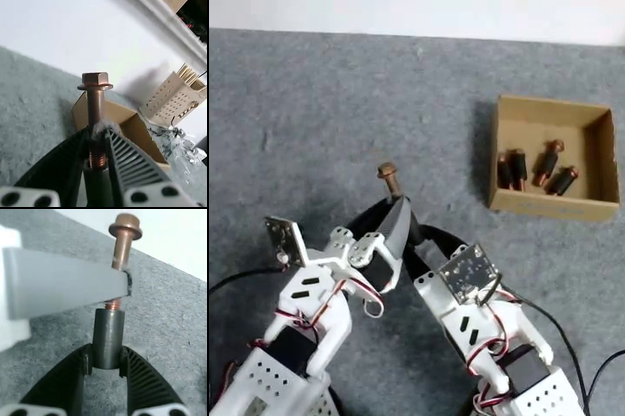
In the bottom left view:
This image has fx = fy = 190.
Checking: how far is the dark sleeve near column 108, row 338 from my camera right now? about 11.7 centimeters
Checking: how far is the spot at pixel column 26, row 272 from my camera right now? about 5.5 centimeters
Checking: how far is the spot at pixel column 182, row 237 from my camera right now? about 40.8 centimeters
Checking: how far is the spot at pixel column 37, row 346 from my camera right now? about 23.7 centimeters
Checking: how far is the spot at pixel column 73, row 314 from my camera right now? about 28.6 centimeters
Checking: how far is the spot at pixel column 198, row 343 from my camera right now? about 27.3 centimeters
